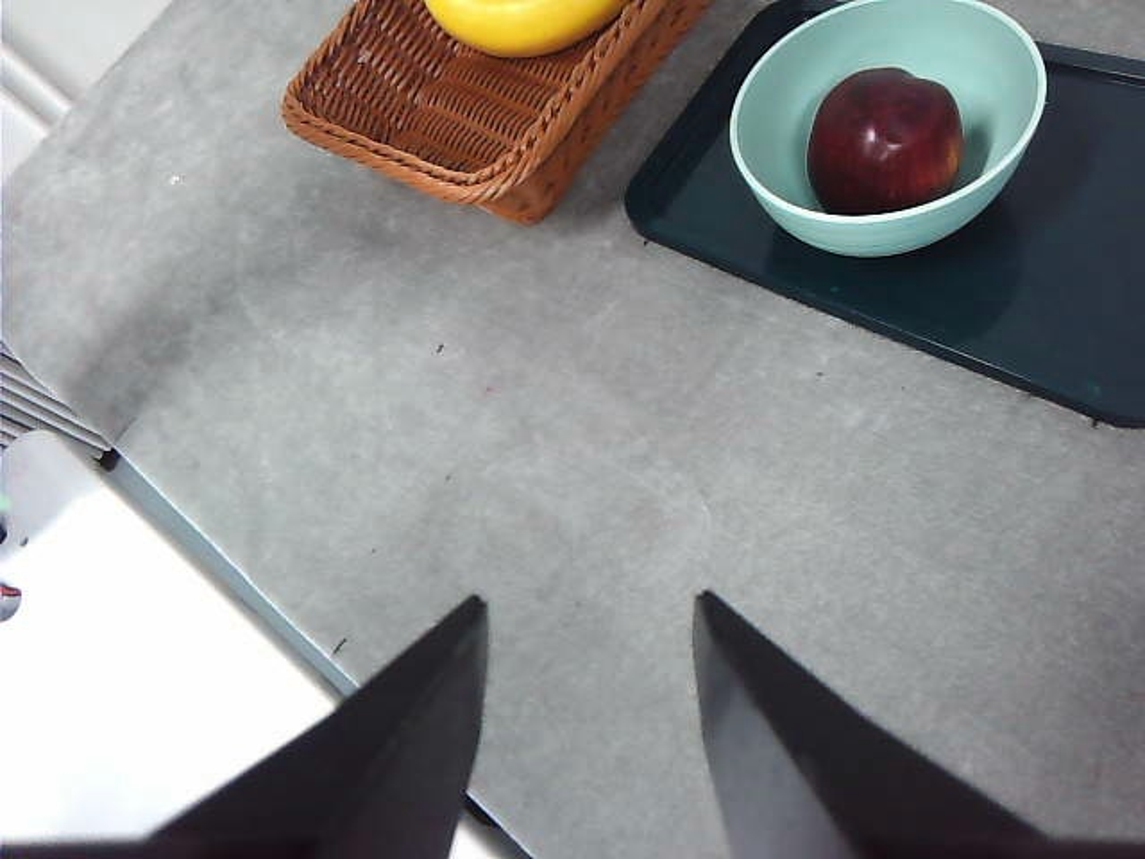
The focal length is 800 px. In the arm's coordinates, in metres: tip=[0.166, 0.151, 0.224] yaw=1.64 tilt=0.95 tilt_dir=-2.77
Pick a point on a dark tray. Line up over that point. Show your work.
Dark tray: pixel (1027, 299)
Where the gripper would land: (802, 778)
Error right in the image ≈ 0.112 m
Error up in the image ≈ 0.176 m
Image right, in the arm's axes = (cos(yaw), sin(yaw)) = (cos(1.64), sin(1.64)) = (-0.069, 0.998)
Image up, in the arm's axes = (-sin(yaw), cos(yaw)) = (-0.998, -0.069)
Move = error right * image right + error up * image up = 0.112 * (-0.069, 0.998) + 0.176 * (-0.998, -0.069) = (-0.183, 0.100) m
Target = tip + move = (0.166, 0.151) + (-0.183, 0.100) = (-0.017, 0.251) m
Distance to move = sqrt((-0.183)^2 + 0.100^2) = 0.209 m
Lined up to begin with (within 0.02 m)? 0.209 >= 0.02, so no
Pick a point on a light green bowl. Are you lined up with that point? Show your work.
Light green bowl: pixel (956, 43)
Where the gripper would land: (802, 778)
Error right in the image ≈ 0.107 m
Error up in the image ≈ 0.279 m
Image right, in the arm's axes = (cos(yaw), sin(yaw)) = (cos(1.64), sin(1.64)) = (-0.069, 0.998)
Image up, in the arm's axes = (-sin(yaw), cos(yaw)) = (-0.998, -0.069)
Move = error right * image right + error up * image up = 0.107 * (-0.069, 0.998) + 0.279 * (-0.998, -0.069) = (-0.286, 0.088) m
Target = tip + move = (0.166, 0.151) + (-0.286, 0.088) = (-0.120, 0.239) m
Distance to move = sqrt((-0.286)^2 + 0.088^2) = 0.299 m
Lined up (within 0.02 m)? 0.299 >= 0.02, so no
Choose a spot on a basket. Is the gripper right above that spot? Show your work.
Basket: pixel (491, 133)
Where the gripper would land: (802, 778)
Error right in the image ≈ -0.132 m
Error up in the image ≈ 0.350 m
Image right, in the arm's axes = (cos(yaw), sin(yaw)) = (cos(1.64), sin(1.64)) = (-0.069, 0.998)
Image up, in the arm's axes = (-sin(yaw), cos(yaw)) = (-0.998, -0.069)
Move = error right * image right + error up * image up = -0.132 * (-0.069, 0.998) + 0.350 * (-0.998, -0.069) = (-0.340, -0.156) m
Target = tip + move = (0.166, 0.151) + (-0.340, -0.156) = (-0.174, -0.005) m
Distance to move = sqrt((-0.340)^2 + (-0.156)^2) = 0.374 m
Lined up (within 0.02 m)? 0.374 >= 0.02, so no
